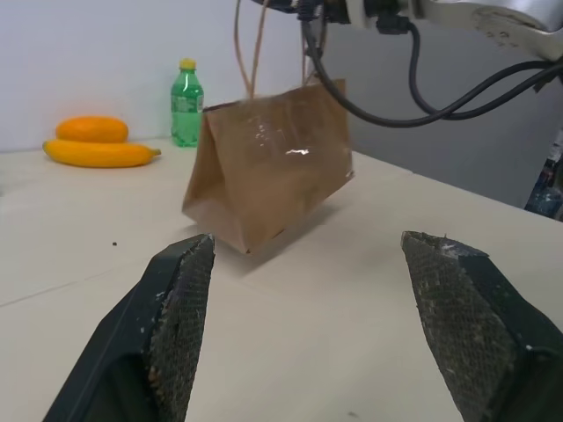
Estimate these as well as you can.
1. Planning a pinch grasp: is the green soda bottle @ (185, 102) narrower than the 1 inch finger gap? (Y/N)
N
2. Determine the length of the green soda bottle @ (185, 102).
~6.4 inches
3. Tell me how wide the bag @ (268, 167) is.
~5.0 inches
